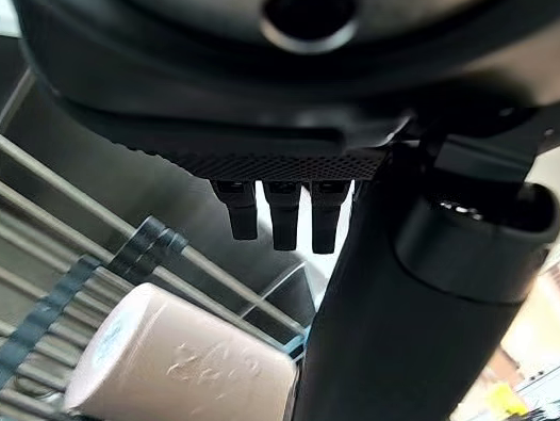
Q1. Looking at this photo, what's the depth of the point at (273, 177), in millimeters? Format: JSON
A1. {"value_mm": 99}

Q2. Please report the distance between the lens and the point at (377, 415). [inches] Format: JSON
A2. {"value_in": 2.8}

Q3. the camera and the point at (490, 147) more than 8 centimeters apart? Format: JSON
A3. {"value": false}

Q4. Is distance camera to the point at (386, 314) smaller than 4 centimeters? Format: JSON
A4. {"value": false}

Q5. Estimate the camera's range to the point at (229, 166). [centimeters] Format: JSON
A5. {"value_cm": 9.3}

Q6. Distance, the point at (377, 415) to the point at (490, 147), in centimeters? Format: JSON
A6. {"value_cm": 6.4}

